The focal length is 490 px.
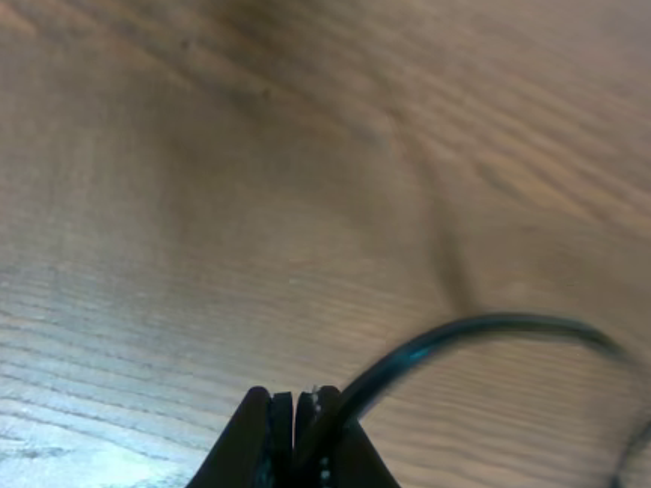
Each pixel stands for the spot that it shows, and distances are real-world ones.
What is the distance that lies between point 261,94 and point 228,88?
0.057 feet

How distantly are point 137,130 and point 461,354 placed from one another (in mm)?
215

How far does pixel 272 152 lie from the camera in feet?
0.831

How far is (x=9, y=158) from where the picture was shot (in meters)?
0.210

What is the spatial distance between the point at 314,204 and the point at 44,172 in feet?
0.430

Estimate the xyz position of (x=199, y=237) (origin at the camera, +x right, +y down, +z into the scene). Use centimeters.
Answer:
(-6.3, -0.3, 23.9)

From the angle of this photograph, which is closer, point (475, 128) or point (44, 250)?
point (44, 250)

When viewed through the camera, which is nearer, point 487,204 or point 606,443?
point 487,204

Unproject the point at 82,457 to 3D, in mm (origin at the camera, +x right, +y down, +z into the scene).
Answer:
(-112, 98, 217)

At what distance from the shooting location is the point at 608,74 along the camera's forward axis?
336 mm

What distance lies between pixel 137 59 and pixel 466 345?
236 mm

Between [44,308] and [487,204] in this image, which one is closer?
[44,308]

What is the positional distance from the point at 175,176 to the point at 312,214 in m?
0.073

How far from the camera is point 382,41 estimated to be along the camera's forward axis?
0.278 meters

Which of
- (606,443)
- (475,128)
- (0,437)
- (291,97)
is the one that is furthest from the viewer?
(606,443)

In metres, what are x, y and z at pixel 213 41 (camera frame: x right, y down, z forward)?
(-0.057, -0.103, 0.245)

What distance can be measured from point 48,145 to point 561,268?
29.9cm

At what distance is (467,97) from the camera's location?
29.7 centimetres

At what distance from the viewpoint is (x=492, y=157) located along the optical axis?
30.1 centimetres

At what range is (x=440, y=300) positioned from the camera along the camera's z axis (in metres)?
0.286

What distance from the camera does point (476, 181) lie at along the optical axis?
297mm

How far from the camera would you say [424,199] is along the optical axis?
28.4cm

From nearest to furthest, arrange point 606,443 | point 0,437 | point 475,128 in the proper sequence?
point 0,437 < point 475,128 < point 606,443
